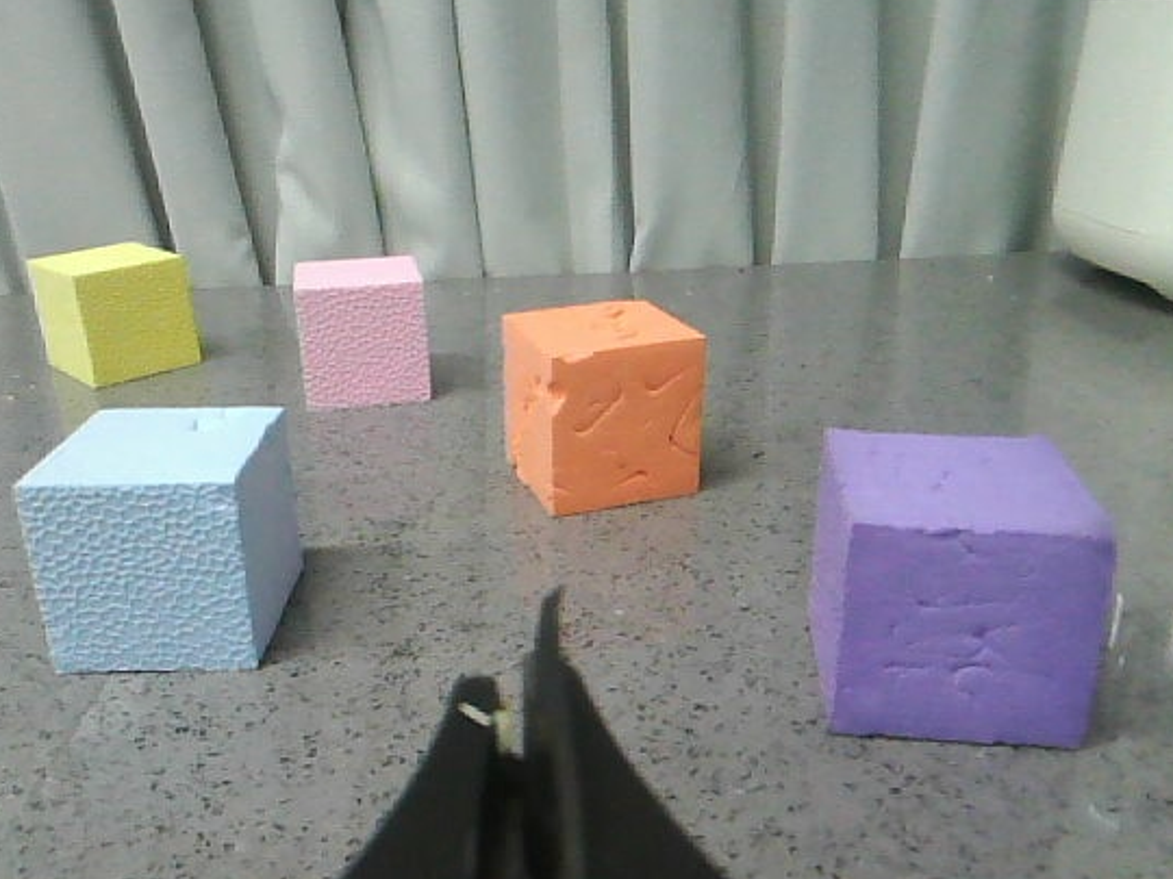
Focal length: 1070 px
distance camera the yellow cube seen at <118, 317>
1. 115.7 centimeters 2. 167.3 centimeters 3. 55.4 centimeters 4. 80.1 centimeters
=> 3. 55.4 centimeters
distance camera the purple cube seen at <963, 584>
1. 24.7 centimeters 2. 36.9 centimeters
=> 1. 24.7 centimeters
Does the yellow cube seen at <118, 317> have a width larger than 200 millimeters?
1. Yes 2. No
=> 2. No
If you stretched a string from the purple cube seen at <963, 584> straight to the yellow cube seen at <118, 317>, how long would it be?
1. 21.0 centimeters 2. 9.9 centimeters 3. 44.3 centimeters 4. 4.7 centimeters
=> 3. 44.3 centimeters
